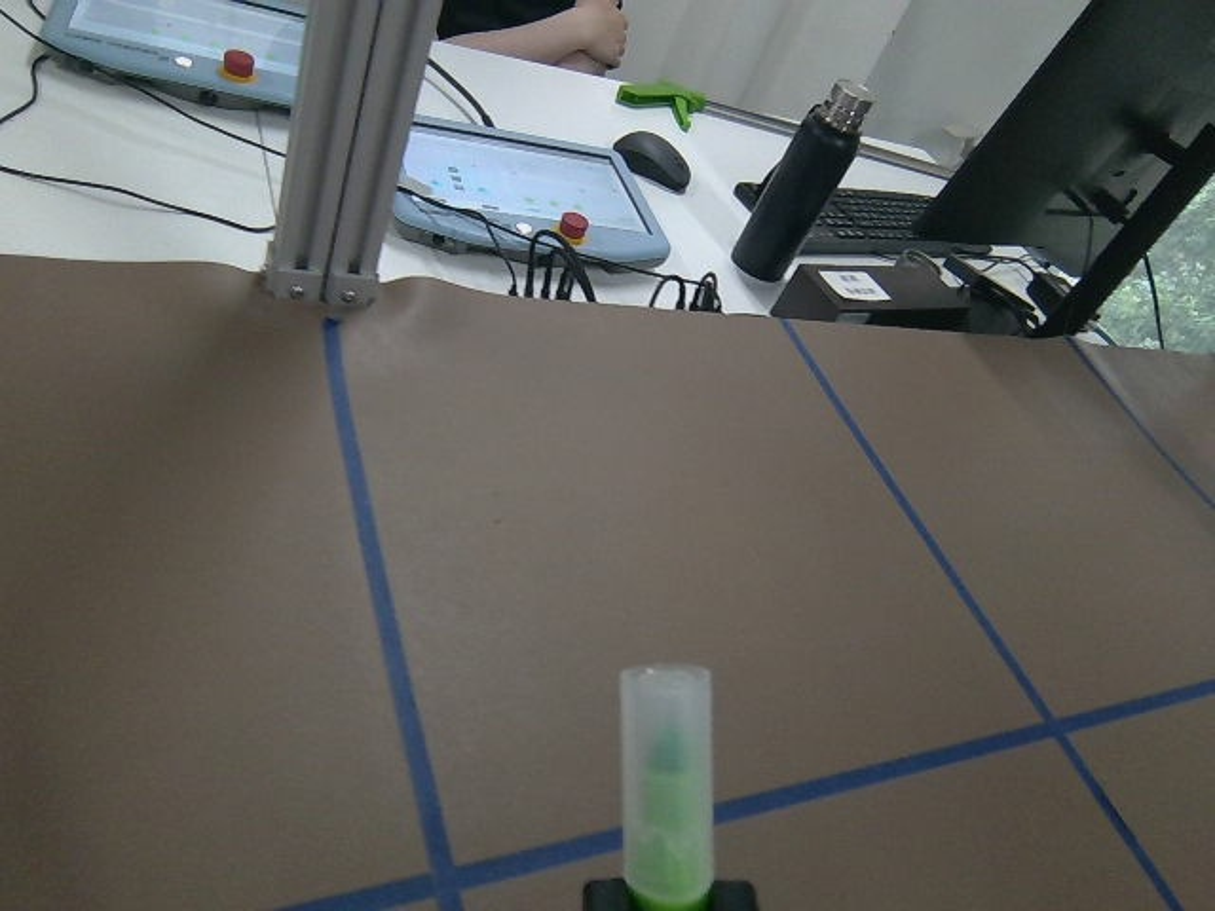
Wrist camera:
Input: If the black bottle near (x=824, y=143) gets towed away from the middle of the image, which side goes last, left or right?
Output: Left.
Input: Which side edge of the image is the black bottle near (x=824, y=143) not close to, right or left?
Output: Left.
